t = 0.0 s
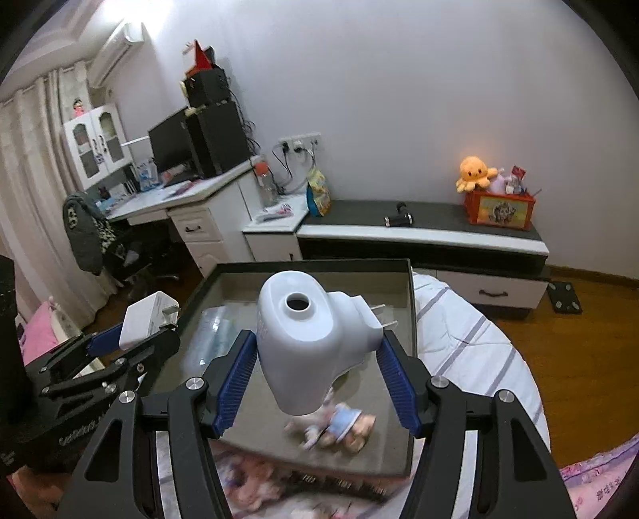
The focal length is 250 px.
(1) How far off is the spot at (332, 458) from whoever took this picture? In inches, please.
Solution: 6.8
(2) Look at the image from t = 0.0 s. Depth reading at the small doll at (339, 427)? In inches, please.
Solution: 6.8
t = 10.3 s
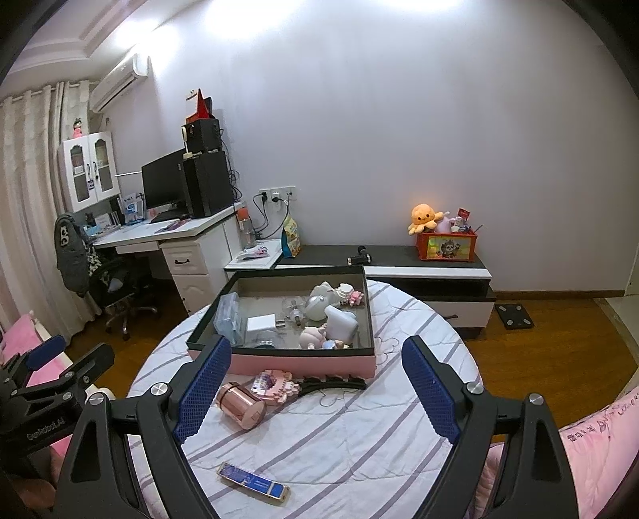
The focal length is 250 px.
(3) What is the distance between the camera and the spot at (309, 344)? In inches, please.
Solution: 13.4
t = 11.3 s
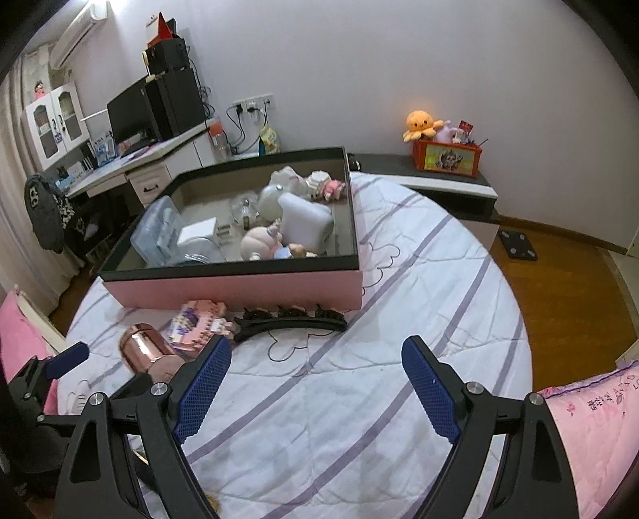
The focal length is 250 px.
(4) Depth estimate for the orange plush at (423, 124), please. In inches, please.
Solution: 34.7
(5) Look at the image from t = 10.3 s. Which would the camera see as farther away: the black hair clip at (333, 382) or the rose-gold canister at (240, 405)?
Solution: black hair clip
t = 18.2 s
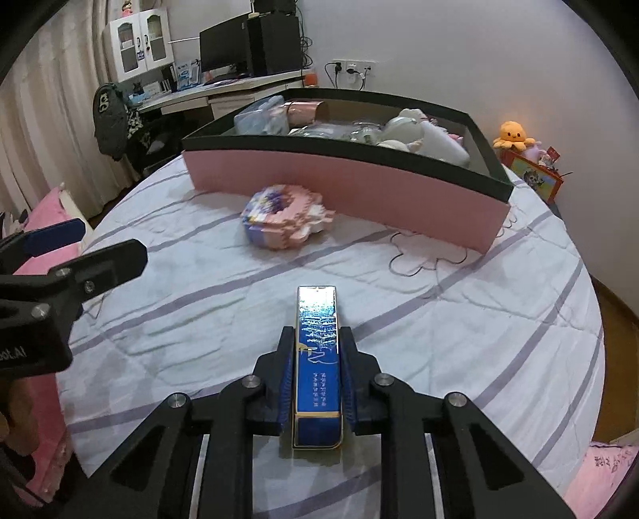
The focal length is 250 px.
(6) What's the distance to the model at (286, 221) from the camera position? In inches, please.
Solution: 5.9
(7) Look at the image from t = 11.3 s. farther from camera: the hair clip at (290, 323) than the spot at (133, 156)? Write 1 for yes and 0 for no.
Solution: 0
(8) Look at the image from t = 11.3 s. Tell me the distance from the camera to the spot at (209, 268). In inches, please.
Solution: 6.9
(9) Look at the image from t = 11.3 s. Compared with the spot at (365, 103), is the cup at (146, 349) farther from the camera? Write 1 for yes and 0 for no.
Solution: 0
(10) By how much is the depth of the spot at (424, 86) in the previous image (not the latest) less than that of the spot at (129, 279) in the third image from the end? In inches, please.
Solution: 24.5
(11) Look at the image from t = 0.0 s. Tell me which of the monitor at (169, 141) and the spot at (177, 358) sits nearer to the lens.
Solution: spot at (177, 358)
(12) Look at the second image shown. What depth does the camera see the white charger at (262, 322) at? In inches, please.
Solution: 16.1
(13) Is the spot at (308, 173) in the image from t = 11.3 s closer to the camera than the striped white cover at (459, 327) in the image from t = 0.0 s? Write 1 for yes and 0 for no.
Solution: 0
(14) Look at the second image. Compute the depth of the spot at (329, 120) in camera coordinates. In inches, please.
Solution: 47.1
